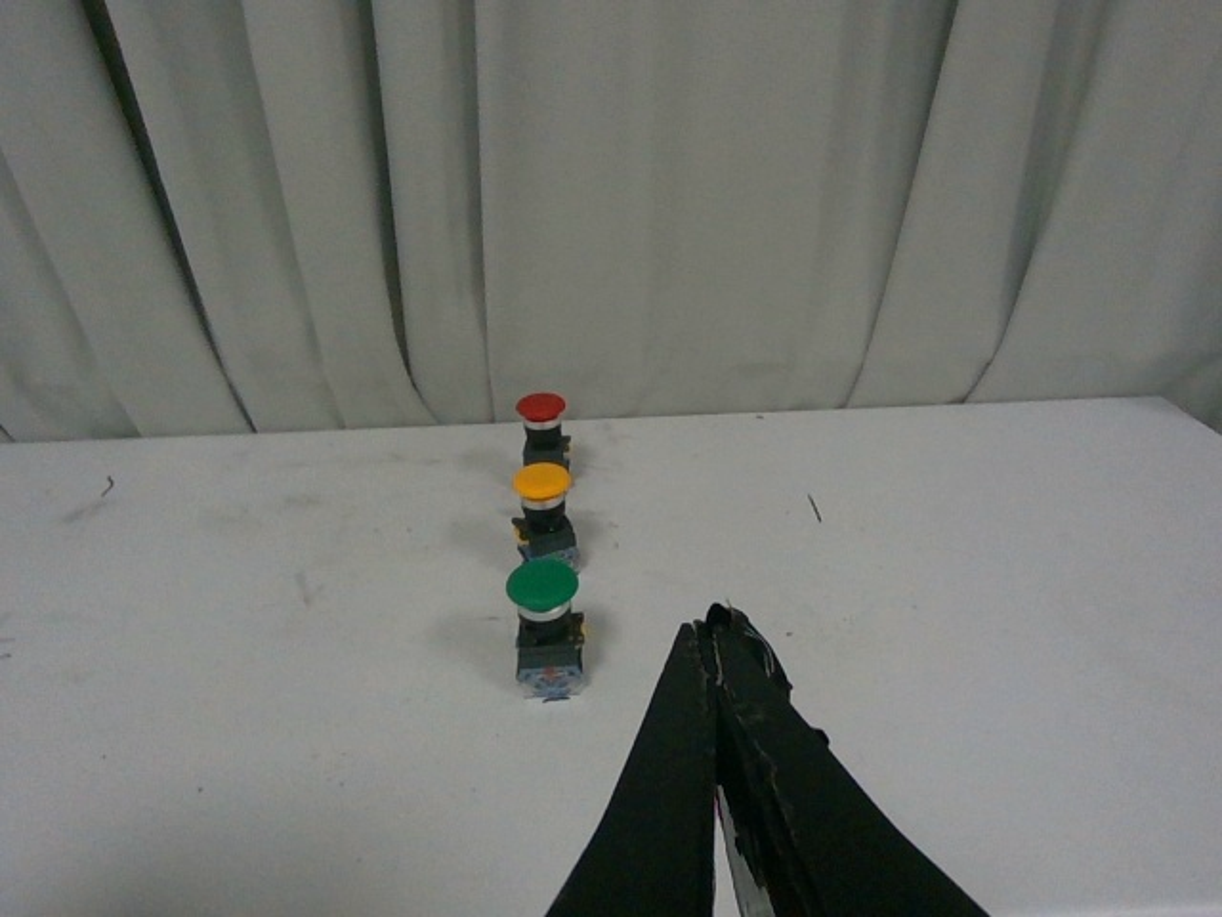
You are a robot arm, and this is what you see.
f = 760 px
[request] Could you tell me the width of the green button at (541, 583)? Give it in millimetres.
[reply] I'd put it at 37 mm.
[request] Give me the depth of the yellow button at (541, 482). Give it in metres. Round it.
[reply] That's 0.49 m.
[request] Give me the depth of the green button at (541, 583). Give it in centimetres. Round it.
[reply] It's about 40 cm away.
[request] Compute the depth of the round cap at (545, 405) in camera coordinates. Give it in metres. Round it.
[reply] Maybe 0.58 m.
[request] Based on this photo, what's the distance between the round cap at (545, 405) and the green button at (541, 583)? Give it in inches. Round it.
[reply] Around 8 in.
